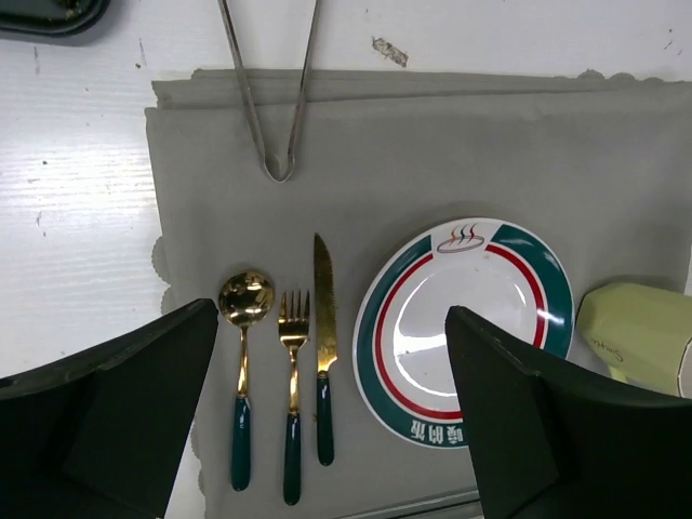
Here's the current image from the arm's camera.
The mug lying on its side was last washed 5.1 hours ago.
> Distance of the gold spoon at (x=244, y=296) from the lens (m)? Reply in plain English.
That's 0.315 m.
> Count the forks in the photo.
There is one fork.
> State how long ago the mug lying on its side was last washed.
The mug was last washed 5.1 hours ago.
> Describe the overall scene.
A place setting is laid out on a grey cloth over a worn white surface, seen from above. Cutlery lies beside a round patterned dish, with a mug tipped on its side at the right and tongs near the top. Two dark gripper fingers reach in from the lower edges.
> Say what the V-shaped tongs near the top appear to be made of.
Shiny metal
